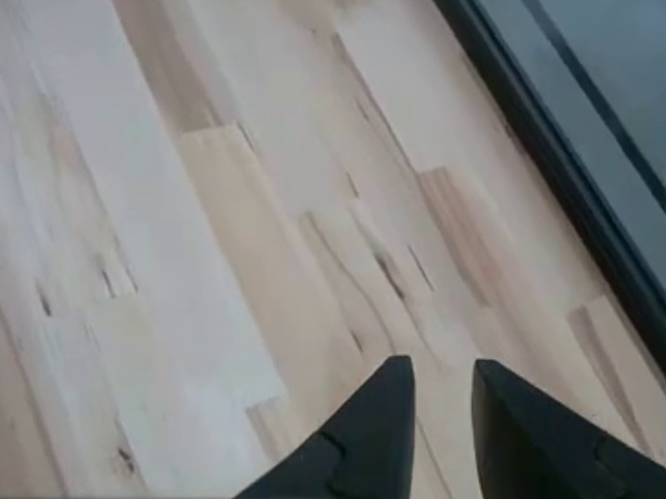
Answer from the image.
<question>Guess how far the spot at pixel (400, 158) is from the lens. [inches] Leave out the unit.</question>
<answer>14.5</answer>
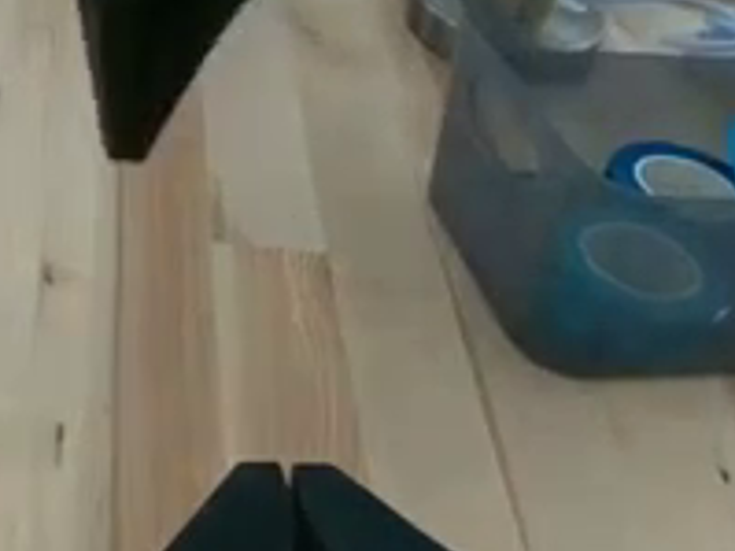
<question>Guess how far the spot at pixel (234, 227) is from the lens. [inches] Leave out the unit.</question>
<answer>17.8</answer>
